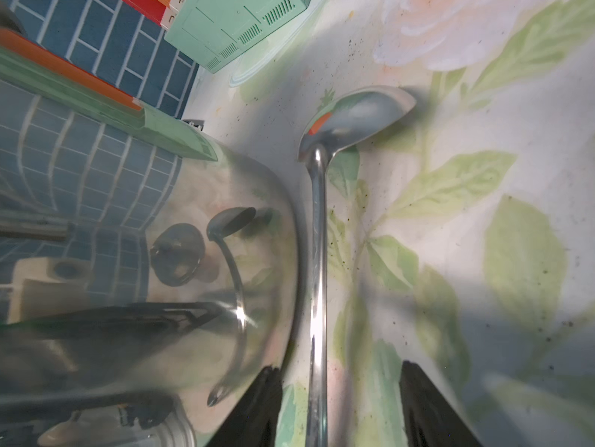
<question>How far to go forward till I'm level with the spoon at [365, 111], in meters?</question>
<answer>0.074</answer>
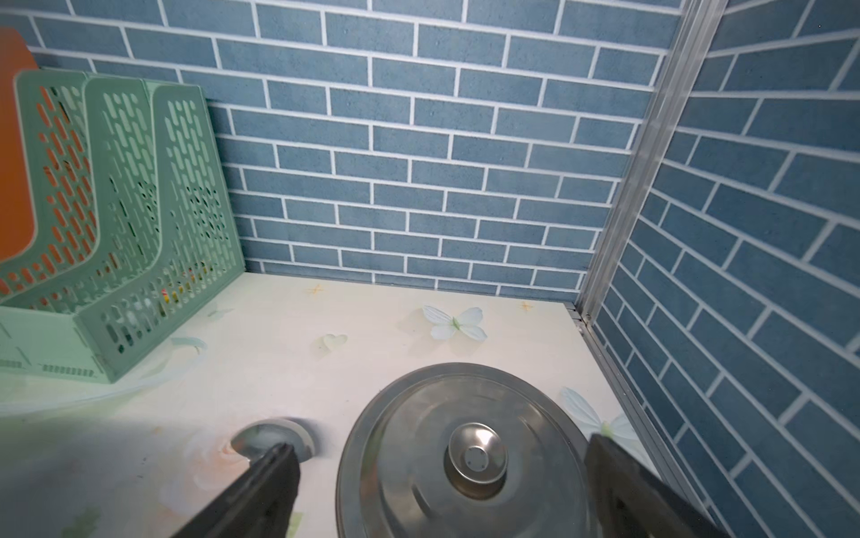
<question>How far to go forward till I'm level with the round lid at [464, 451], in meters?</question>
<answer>0.137</answer>
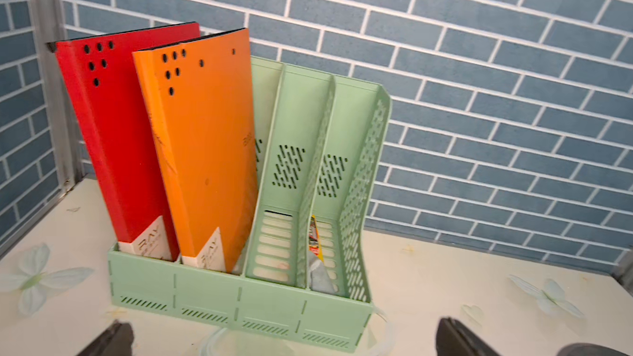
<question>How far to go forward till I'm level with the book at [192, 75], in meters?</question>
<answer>0.280</answer>
